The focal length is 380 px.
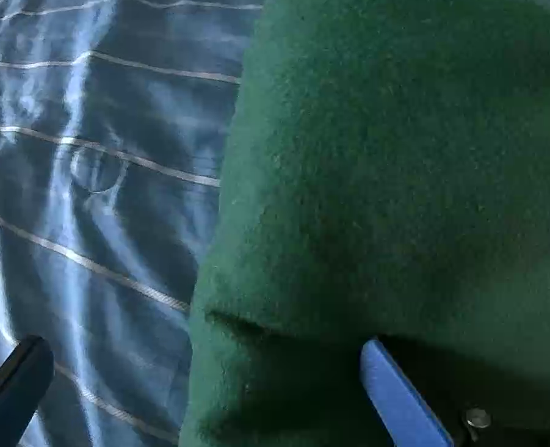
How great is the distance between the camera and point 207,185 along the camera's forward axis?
0.622ft

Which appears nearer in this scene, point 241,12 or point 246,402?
point 246,402

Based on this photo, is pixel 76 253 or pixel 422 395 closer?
pixel 422 395

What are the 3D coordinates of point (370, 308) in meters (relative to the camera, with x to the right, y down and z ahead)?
(0.030, 0.026, 0.110)

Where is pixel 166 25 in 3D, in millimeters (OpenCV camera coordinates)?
(-70, -139, 226)

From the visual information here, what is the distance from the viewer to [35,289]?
18.3 centimetres

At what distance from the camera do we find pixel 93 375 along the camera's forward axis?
165mm

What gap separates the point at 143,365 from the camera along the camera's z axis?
16.5 centimetres

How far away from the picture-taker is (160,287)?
17.6 centimetres

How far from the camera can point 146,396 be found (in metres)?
0.16

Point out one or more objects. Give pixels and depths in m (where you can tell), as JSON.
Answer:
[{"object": "green garment", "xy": [414, 179]}, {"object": "blue bedspread", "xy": [18, 155], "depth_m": 0.210}]

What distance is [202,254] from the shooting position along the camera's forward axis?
179 millimetres

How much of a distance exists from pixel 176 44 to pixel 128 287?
159 millimetres

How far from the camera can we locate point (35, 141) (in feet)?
0.69

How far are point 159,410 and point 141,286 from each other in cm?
6.4

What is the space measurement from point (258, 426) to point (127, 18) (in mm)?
272
